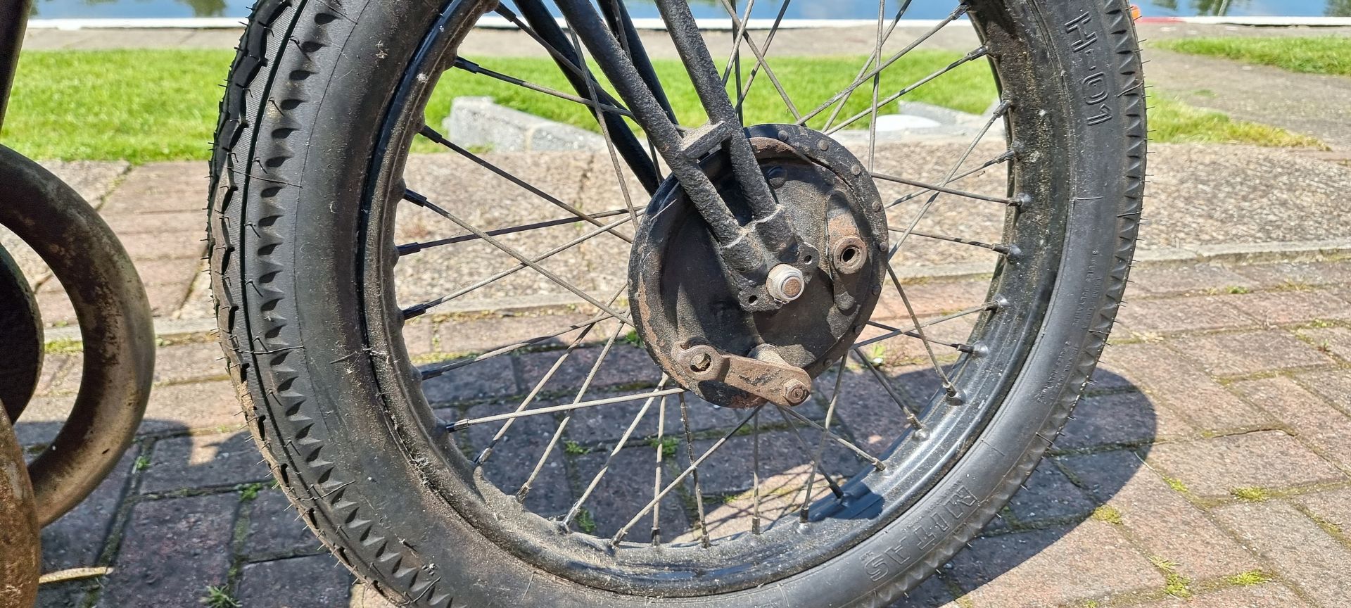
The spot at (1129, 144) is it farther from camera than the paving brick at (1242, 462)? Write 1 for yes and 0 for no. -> 0
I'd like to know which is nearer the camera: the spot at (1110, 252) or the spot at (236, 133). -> Going with the spot at (236, 133).
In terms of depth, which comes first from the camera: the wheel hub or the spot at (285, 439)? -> Pretty sure it's the spot at (285, 439).
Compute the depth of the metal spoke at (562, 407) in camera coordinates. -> Maybe 30.0 in.
